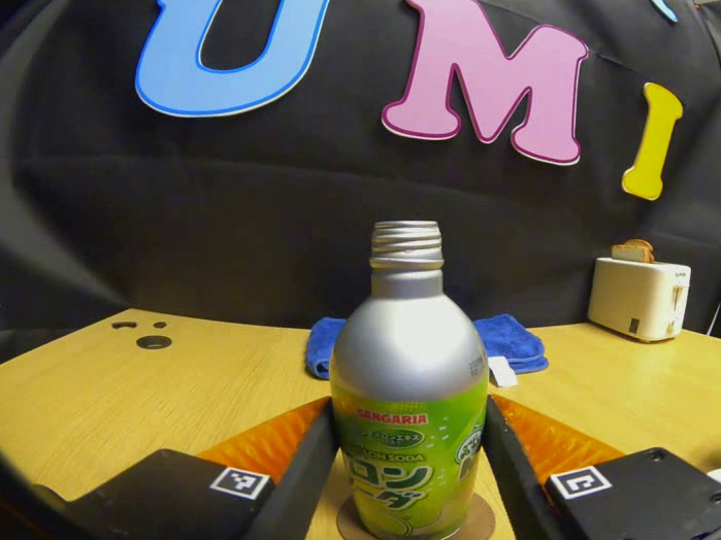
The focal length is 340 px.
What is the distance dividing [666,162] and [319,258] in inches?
32.70

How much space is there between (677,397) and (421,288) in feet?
1.398

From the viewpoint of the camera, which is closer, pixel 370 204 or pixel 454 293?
pixel 370 204

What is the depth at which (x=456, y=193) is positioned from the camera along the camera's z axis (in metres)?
0.472

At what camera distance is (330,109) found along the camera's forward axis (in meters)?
0.404

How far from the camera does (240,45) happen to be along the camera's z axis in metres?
0.345

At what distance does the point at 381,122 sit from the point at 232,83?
0.223 meters

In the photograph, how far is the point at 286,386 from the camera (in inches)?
12.73

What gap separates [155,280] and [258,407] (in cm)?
31.6

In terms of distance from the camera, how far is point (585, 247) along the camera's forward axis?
0.548m

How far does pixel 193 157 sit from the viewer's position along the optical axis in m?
0.401

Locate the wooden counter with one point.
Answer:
(92, 399)

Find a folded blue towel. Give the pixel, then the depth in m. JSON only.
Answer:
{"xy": [510, 342], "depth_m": 0.418}

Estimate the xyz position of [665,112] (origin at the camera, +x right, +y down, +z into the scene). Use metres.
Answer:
(0.711, -0.428, 0.450)

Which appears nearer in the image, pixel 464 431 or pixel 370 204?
pixel 464 431

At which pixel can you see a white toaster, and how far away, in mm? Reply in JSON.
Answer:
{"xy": [638, 297], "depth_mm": 488}

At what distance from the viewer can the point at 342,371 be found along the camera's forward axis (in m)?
0.105

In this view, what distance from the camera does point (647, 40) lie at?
14.82 inches

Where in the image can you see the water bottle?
(408, 389)

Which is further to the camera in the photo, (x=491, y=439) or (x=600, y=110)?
(x=600, y=110)

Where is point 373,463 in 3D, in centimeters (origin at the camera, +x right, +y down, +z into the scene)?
(0.1, 7.9, 10.1)
